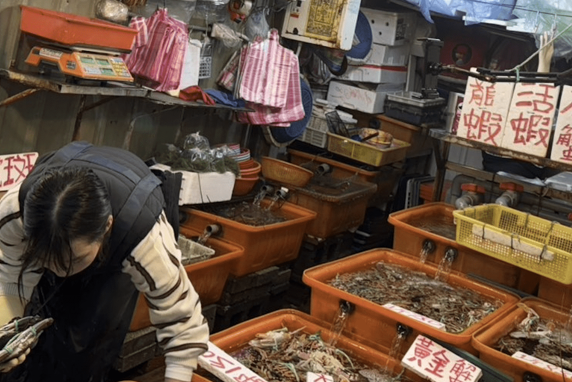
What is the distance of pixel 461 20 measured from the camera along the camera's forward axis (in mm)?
9245

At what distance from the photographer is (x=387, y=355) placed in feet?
12.3

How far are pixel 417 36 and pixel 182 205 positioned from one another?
4.87m

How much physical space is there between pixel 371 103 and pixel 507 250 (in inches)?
157

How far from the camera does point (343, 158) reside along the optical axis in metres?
7.59

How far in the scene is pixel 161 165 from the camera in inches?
209

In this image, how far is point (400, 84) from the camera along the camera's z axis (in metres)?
8.88

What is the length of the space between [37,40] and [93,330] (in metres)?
2.16

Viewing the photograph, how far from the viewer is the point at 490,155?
894cm

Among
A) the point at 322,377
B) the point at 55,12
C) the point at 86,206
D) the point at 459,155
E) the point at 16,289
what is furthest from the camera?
the point at 459,155

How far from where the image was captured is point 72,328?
2746 mm

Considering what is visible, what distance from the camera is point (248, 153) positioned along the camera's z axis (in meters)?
6.39

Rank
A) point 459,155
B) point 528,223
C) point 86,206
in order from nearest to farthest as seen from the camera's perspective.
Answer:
point 86,206
point 528,223
point 459,155

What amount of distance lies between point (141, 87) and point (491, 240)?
2.40 metres

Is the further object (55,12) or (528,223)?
(528,223)

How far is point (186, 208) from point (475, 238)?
2.06m

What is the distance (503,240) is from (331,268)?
100 centimetres

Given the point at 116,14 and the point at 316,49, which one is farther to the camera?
the point at 316,49

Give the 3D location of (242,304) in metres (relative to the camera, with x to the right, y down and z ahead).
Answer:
(-0.31, 0.80, 5.28)

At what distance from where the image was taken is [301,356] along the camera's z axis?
3596 millimetres

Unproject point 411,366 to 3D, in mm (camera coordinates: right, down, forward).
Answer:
(561, 782, 3404)

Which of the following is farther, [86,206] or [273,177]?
[273,177]

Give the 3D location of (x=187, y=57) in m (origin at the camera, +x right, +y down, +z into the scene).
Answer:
(-0.75, -1.01, 5.55)
